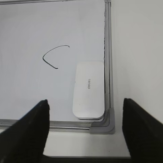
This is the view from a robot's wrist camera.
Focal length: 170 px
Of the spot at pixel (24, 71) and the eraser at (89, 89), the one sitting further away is the spot at pixel (24, 71).
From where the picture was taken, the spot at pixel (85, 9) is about 52.4 cm away.
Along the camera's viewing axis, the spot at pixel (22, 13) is 54.9 cm out.
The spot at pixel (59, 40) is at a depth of 45.8 cm.
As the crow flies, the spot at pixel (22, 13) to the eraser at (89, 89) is 37.1 cm.
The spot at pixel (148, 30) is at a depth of 45.6 cm.
